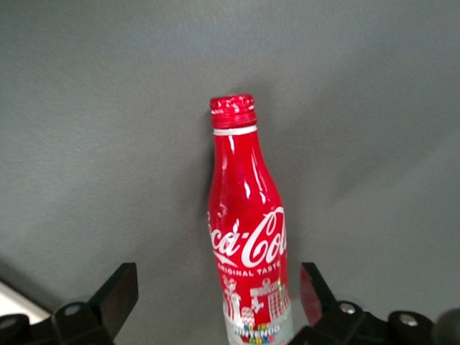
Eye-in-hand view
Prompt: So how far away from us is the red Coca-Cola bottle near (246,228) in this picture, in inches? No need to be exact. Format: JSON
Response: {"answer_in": 6}

